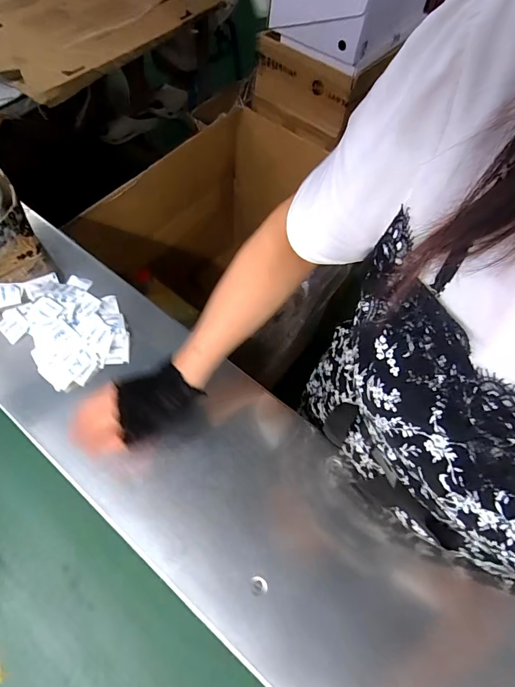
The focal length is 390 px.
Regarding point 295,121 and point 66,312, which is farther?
point 295,121

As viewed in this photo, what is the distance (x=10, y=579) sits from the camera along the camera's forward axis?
461 mm

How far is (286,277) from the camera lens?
396 mm

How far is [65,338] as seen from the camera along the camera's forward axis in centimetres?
52.8

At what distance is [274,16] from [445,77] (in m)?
0.848

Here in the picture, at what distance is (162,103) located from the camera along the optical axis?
147.5 cm

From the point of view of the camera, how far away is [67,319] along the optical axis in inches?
21.58

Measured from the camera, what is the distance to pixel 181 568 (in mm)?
450

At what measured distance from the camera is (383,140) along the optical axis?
21.1 centimetres

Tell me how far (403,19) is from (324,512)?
3.336ft

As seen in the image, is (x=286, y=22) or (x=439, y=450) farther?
(x=286, y=22)

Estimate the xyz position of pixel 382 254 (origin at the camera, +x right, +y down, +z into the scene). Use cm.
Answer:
(7.7, -5.5, 23.7)

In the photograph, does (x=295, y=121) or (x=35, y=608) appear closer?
(x=35, y=608)

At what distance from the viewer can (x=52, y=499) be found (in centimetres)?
48.8

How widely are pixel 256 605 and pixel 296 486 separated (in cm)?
24.9

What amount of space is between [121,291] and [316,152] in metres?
0.665

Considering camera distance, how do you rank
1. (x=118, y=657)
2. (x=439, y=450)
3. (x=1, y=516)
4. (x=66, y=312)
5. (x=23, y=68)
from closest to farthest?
(x=439, y=450) → (x=118, y=657) → (x=1, y=516) → (x=66, y=312) → (x=23, y=68)

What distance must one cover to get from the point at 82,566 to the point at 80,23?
111.8cm

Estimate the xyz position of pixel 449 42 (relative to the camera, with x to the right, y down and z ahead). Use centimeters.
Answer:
(9.0, -14.1, 17.3)

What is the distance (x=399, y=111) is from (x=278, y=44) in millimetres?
853

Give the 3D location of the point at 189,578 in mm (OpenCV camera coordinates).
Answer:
(-73, 251, 446)

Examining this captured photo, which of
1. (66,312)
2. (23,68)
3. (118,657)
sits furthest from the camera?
(23,68)

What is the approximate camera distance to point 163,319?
1.874ft
